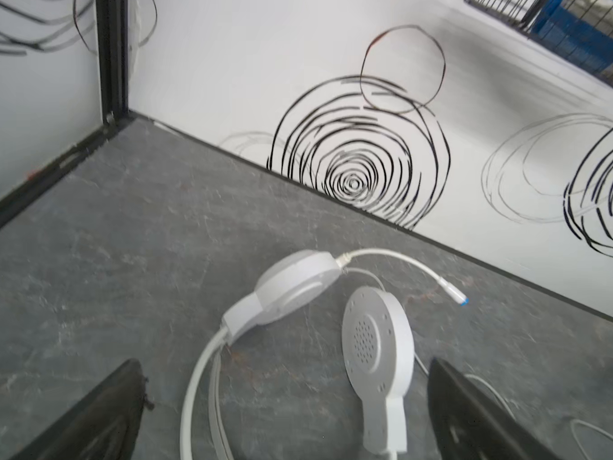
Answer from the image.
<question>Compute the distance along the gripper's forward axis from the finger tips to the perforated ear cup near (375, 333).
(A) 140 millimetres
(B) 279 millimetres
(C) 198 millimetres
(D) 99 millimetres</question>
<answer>(A)</answer>
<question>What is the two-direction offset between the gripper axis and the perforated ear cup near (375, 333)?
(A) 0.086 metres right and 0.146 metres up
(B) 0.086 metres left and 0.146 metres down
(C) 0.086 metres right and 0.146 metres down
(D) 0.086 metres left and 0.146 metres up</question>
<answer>(C)</answer>
